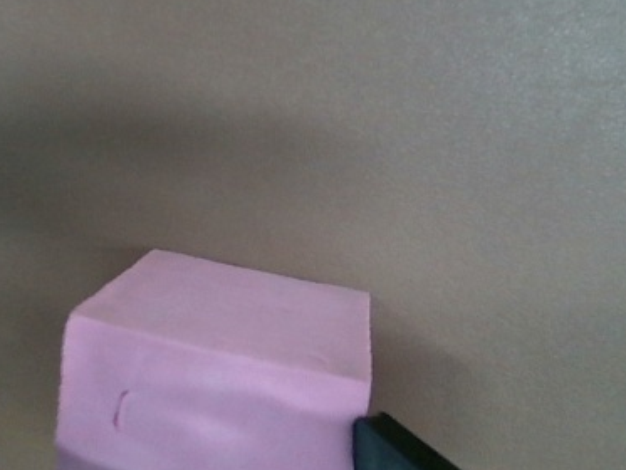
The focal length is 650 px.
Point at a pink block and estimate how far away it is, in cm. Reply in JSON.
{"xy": [215, 381], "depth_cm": 12.7}
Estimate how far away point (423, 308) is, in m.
0.177
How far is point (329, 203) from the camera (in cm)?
17.9
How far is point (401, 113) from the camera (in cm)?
17.3
